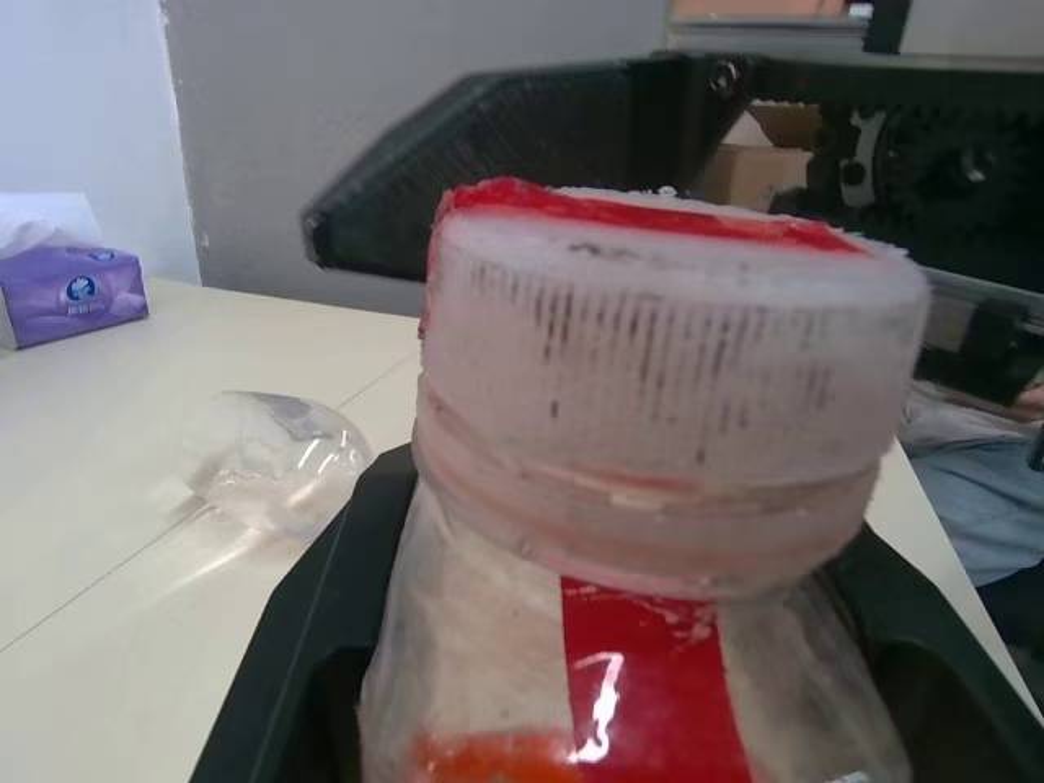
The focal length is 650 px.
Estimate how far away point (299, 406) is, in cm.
31.3
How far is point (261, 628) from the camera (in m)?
0.06
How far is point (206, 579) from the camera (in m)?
0.29
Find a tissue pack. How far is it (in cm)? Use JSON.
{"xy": [59, 292], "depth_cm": 52.6}
